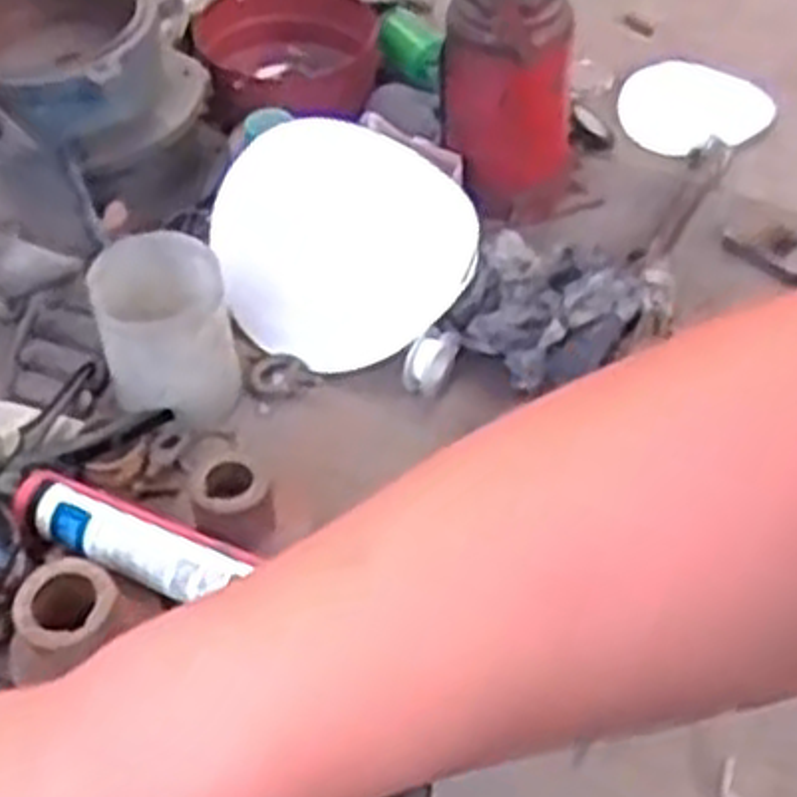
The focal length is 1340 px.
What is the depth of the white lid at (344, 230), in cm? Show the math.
Opposite edges: (208, 245), (479, 245)
Real size ≈ 26.2 cm
Size in the image = 479 − 208 = 271 px
Distance = focal length × real size ÷ size in the image = 1340 × 26.2 ÷ 271 = 129.5 cm
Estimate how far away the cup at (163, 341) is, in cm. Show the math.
Opposite edges: (147, 231), (192, 429)
Real size ≈ 17.5 cm
Size in the image = √((192 − 147)² + (429 − 231)²) = 203 px
Distance = focal length × real size ÷ size in the image = 1340 × 17.5 ÷ 203 = 115.5 cm
